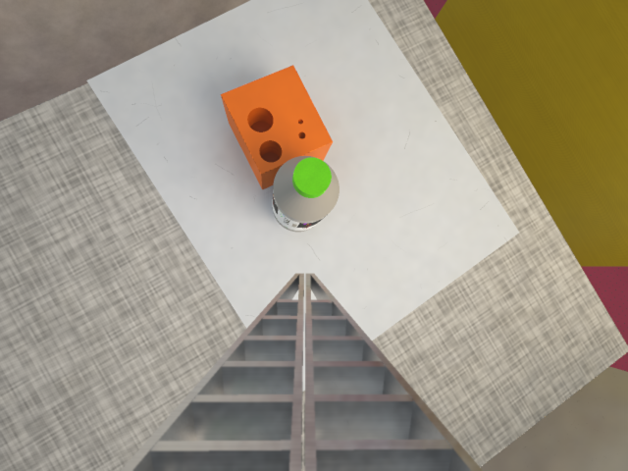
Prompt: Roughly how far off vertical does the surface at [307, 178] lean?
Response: Around 90 degrees.

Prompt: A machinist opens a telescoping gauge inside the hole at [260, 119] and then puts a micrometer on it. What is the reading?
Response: Around 2.5 centimeters.

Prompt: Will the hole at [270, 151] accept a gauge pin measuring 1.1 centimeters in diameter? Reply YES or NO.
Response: YES.

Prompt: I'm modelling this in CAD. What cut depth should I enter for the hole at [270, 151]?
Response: Around 3.4 centimeters.

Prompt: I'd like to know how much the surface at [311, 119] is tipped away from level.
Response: Around 0 degrees.

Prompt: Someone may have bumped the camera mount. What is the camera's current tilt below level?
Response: Around 81 degrees.

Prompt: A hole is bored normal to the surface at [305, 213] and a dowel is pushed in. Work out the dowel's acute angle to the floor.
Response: Around 33 degrees.

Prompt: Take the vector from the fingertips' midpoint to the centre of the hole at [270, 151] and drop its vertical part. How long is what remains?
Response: Around 12.0 centimeters.

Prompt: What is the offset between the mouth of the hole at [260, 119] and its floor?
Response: Around 3.1 centimeters.

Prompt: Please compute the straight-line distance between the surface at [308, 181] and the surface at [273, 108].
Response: Around 11.6 centimeters.

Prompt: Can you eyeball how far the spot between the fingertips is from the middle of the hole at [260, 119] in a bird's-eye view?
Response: Around 15.2 centimeters.

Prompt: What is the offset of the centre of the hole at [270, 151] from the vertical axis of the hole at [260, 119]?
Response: Around 3.3 centimeters.

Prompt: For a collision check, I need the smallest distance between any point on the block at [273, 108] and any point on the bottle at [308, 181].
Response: Around 0.5 centimeters.

